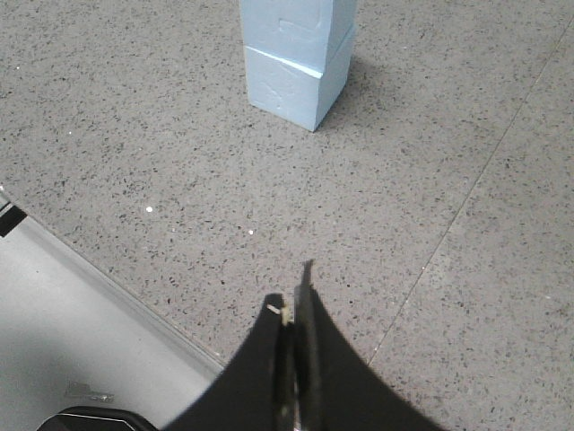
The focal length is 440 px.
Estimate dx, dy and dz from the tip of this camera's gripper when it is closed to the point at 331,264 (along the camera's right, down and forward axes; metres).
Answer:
(0.028, 0.007, 0.177)

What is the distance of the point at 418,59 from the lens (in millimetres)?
383

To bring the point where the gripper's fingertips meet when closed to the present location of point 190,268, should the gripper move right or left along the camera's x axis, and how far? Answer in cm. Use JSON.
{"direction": "left", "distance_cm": 6.4}

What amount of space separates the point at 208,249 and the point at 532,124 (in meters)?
0.269

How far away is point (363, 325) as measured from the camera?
0.901 ft

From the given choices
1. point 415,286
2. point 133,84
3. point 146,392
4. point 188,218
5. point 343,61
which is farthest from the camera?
point 146,392

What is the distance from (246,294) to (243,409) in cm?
21.9

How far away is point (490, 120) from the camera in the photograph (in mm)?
352

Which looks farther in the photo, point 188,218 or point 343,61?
point 343,61

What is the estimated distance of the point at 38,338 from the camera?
101.1 cm

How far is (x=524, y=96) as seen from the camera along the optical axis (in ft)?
1.198

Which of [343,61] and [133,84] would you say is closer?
[343,61]

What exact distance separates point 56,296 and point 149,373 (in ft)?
0.961

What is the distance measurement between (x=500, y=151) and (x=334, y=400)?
0.321 meters

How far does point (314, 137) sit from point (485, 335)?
0.589 feet

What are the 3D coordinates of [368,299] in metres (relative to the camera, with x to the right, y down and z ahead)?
(0.054, 0.060, 0.282)

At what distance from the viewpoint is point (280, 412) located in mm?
71

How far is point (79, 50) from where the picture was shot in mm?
382

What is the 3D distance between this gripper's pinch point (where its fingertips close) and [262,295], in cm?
16.9

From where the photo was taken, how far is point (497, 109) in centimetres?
35.8

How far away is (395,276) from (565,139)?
18.3 cm

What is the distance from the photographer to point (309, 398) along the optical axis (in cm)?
7.5

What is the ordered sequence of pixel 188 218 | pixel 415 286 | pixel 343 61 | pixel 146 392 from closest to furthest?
pixel 415 286
pixel 188 218
pixel 343 61
pixel 146 392

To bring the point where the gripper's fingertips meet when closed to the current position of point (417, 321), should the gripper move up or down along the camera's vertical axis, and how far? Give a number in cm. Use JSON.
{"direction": "down", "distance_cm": 4.1}

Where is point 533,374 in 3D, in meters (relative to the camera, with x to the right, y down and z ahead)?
(0.147, 0.100, 0.262)

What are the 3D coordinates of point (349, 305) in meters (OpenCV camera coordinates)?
(0.041, 0.064, 0.280)

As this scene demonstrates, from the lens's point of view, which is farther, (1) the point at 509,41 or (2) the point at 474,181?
(1) the point at 509,41
